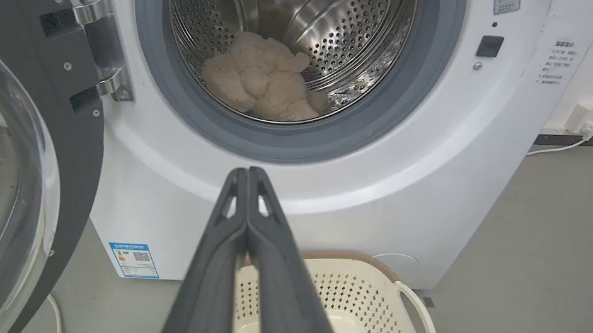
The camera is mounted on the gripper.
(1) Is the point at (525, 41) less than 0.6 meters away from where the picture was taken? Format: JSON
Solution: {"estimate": true}
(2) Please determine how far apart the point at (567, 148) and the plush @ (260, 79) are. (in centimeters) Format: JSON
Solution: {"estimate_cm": 108.5}
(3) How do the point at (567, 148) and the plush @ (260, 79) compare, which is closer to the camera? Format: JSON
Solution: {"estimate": "plush @ (260, 79)"}
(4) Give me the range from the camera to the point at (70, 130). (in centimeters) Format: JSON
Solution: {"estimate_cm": 27.2}
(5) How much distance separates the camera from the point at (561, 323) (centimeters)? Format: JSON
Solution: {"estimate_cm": 62.8}
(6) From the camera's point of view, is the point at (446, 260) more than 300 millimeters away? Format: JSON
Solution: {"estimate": true}
